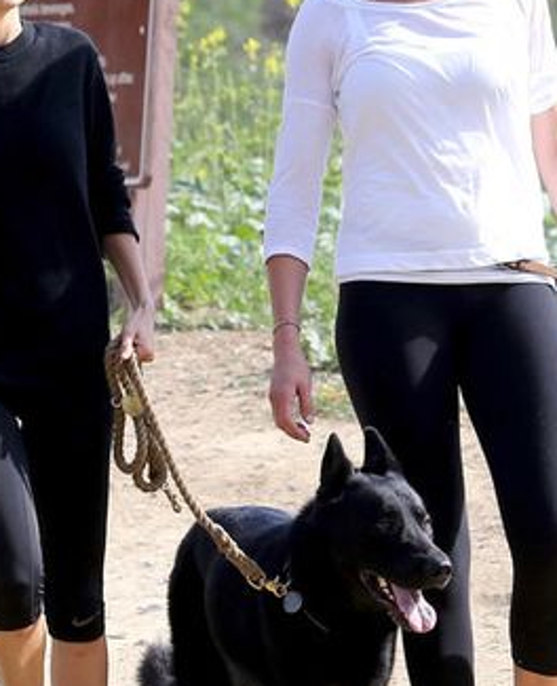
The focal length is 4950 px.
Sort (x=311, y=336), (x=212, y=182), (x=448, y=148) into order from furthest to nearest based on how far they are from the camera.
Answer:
1. (x=212, y=182)
2. (x=311, y=336)
3. (x=448, y=148)

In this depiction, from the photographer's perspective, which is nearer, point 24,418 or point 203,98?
point 24,418

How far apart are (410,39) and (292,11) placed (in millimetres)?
30006

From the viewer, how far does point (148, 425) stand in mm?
10265

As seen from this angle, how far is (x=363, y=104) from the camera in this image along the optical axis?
942 centimetres

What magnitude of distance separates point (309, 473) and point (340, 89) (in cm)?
857

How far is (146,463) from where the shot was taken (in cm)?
1074

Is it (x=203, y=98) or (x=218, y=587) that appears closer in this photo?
(x=218, y=587)

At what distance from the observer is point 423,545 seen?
930cm

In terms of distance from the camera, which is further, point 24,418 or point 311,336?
point 311,336

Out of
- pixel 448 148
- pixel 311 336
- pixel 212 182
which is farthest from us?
pixel 212 182

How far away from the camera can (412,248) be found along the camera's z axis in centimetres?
945

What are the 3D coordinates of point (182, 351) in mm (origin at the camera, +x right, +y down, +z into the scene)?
(-409, 36, 21087)

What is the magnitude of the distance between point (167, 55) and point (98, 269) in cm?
1180

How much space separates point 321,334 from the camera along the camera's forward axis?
67.6ft

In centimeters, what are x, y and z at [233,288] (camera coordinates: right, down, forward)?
(-20, -25, 2221)

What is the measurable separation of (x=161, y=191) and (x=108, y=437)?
11.9 metres

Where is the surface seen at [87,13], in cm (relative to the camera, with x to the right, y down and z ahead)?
(-85, -146, 2197)

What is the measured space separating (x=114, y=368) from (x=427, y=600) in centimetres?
78

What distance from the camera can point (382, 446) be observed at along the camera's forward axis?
9487 millimetres

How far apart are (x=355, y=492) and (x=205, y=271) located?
1283cm

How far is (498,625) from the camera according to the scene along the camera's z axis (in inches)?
637

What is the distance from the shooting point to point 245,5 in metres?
39.4
